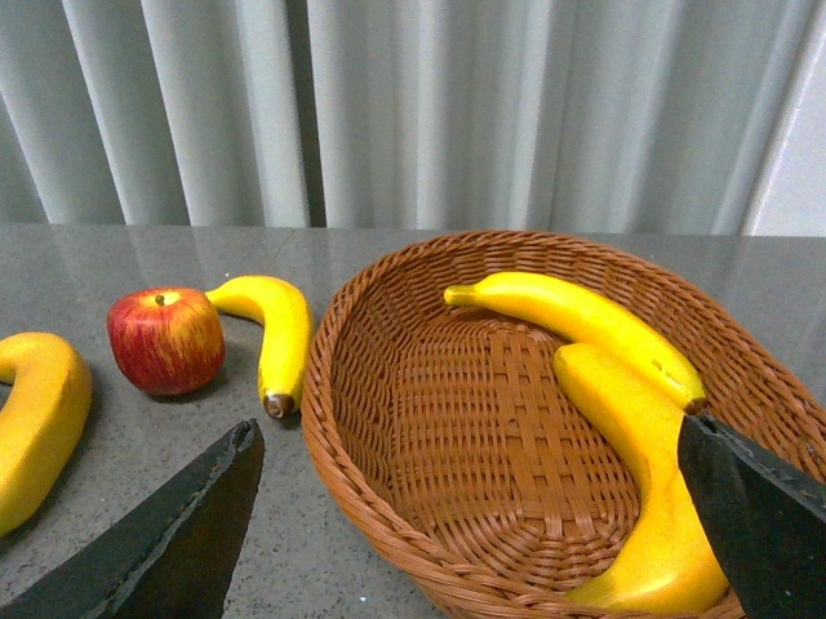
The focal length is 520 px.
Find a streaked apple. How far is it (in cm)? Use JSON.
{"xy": [164, 329], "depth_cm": 32.5}
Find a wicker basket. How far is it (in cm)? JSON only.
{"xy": [448, 445], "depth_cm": 29.9}
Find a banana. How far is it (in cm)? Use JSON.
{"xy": [44, 413], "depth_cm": 29.2}
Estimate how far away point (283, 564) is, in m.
0.248
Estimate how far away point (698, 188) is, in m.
0.630
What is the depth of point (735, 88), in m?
0.570
